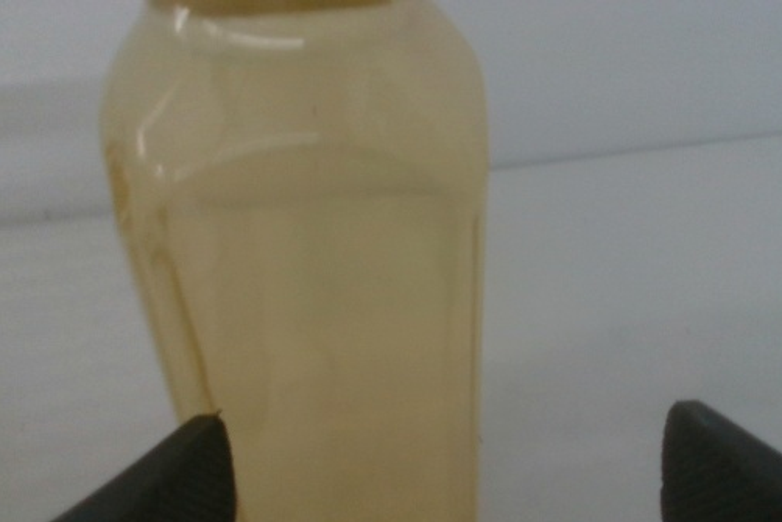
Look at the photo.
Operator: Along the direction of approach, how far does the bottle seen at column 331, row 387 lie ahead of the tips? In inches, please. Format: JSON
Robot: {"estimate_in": 4.7}
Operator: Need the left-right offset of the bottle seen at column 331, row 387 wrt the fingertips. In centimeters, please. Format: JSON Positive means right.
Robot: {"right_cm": -3.7}
